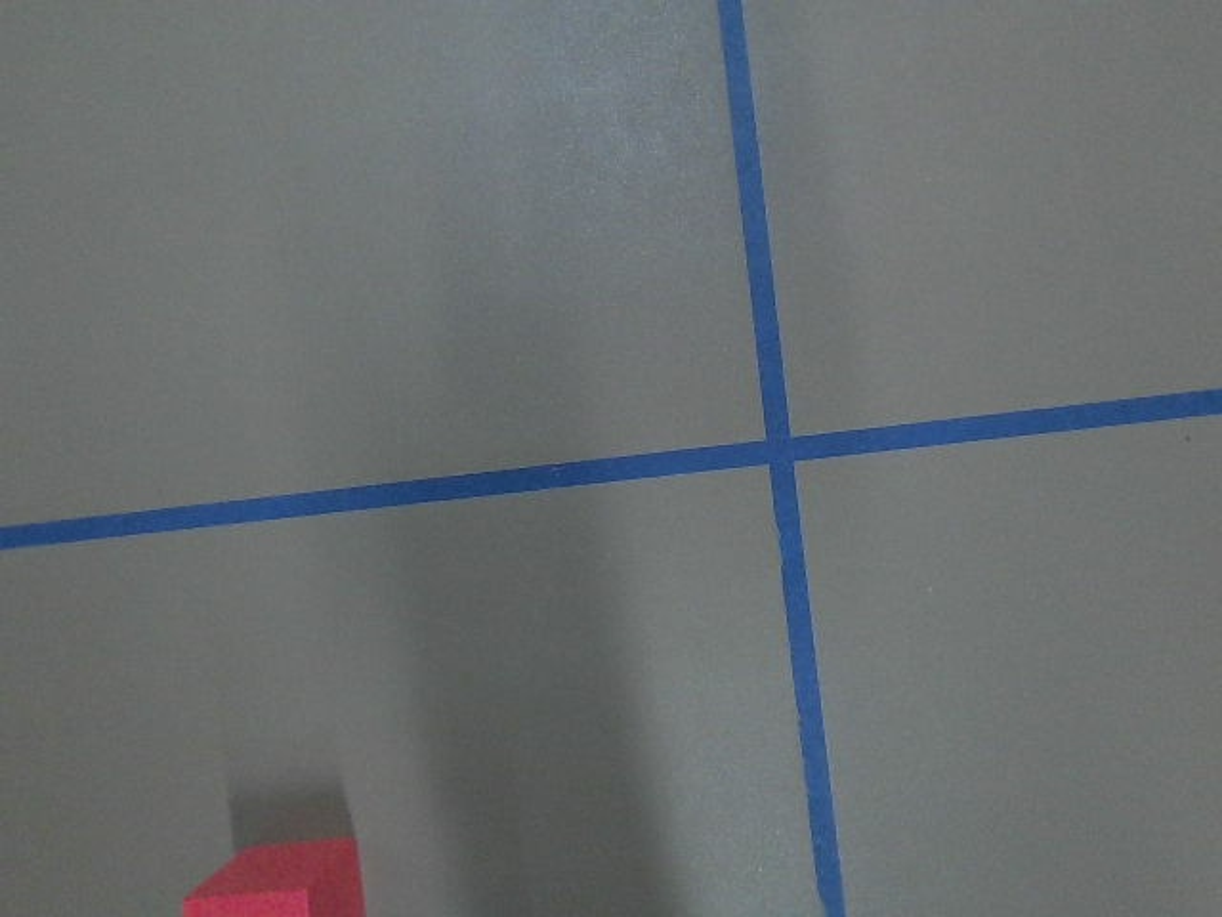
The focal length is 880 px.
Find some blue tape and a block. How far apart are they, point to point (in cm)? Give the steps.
Blue tape: at (770, 362), depth ≈ 36.8 cm
Block: at (312, 877), depth ≈ 33.8 cm
Difference in the image plane ≈ 27.1 cm
Depth difference = 36.8 − 33.8 = 3.0 cm
Total distance = √(difference in the image plane² + depth difference²) = √(27.1² + 3.0²) = 27.3 cm
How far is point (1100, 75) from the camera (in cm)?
35.9
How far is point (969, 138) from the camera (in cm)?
36.3
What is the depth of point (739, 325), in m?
0.37
